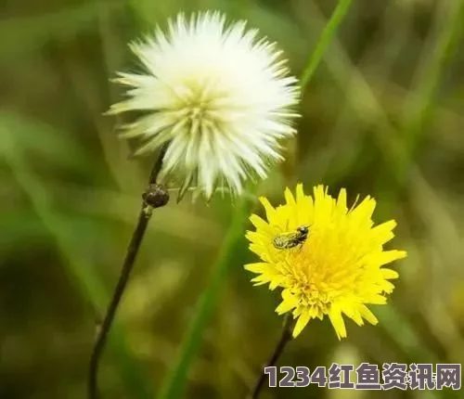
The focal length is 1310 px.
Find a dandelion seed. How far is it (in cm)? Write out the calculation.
Location: (211, 101)
Edges: (159, 29), (264, 177)
Size in the image = sqrt((264 - 159)**2 + (177 - 29)**2) = 181 px
Physical size ~ 3.3 cm
Depth = focal length * physical size / size in the image = 1310 * 3.3 / 181 = 23.9 cm
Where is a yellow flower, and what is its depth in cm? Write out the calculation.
Location: (325, 258)
Edges: (252, 215), (384, 297)
Size in the image = sqrt((384 - 252)**2 + (297 - 215)**2) = 155 px
Physical size ~ 2.8 cm
Depth = focal length * physical size / size in the image = 1310 * 2.8 / 155 = 23.7 cm
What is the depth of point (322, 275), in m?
0.239
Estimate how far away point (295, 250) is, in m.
0.238
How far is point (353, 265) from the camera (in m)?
0.238
